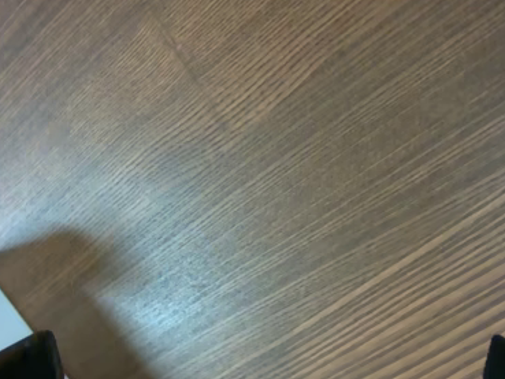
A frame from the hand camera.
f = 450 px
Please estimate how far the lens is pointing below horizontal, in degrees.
70
